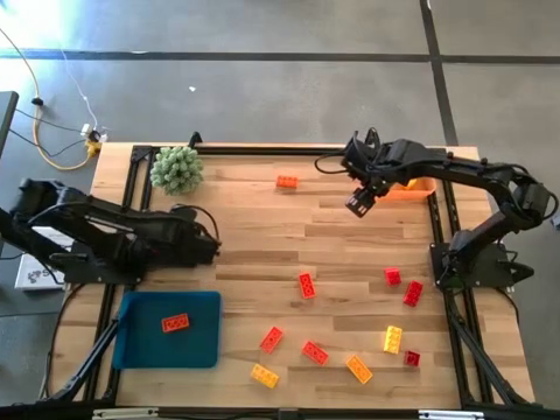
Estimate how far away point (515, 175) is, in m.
0.69
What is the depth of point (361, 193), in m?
0.94
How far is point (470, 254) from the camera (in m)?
0.89
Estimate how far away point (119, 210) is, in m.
0.71
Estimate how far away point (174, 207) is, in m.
0.88
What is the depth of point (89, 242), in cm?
82.3
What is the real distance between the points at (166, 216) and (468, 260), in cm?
71.3
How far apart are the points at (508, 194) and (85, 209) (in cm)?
76.4
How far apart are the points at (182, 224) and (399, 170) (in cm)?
45.5
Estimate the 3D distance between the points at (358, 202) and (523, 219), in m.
0.35
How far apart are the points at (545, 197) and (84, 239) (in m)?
0.92
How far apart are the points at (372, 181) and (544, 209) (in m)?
0.34
